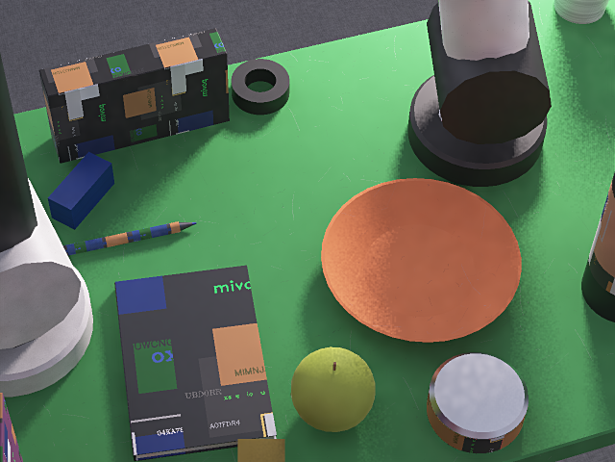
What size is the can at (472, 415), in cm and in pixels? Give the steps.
True span ≈ 8.8 cm
Edges: (463, 450), (490, 354)
Span in the image = √((490 − 463)² + (450 − 354)²) = 100 px
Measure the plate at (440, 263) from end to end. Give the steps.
True span ≈ 18.4 cm
Edges: (322, 240), (519, 279)
Span in the image = √((519 − 322)² + (279 − 240)²) = 201 px
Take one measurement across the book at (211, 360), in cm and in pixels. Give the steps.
True span ≈ 12.1 cm
Edges: (124, 371), (261, 354)
Span in the image = √((261 − 124)² + (371 − 354)²) = 138 px
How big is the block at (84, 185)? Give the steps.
True span ≈ 7.4 cm
Edges: (56, 219), (106, 160)
Span in the image = √((106 − 56)² + (219 − 160)²) = 77 px
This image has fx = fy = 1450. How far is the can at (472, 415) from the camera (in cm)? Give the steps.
Distance = focal length × true span ÷ span in the image = 1450 × 8.8 ÷ 100 = 127.6 cm
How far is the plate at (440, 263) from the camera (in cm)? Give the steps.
Distance = focal length × true span ÷ span in the image = 1450 × 18.4 ÷ 201 = 132.7 cm
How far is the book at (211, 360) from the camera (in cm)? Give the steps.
Distance = focal length × true span ÷ span in the image = 1450 × 12.1 ÷ 138 = 127.1 cm
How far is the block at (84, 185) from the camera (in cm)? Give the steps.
Distance = focal length × true span ÷ span in the image = 1450 × 7.4 ÷ 77 = 139.4 cm
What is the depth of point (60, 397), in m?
1.260
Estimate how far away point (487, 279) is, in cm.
133.2
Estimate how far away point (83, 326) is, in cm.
126.5
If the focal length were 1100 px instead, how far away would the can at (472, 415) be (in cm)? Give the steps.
Distance = focal length × true span ÷ span in the image = 1100 × 8.8 ÷ 100 = 96.8 cm
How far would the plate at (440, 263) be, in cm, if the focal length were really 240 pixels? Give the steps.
Distance = focal length × true span ÷ span in the image = 240 × 18.4 ÷ 201 = 22.0 cm
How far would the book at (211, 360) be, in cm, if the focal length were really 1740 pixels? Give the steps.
Distance = focal length × true span ÷ span in the image = 1740 × 12.1 ÷ 138 = 152.6 cm
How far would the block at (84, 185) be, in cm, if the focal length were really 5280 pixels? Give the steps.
Distance = focal length × true span ÷ span in the image = 5280 × 7.4 ÷ 77 = 507.4 cm
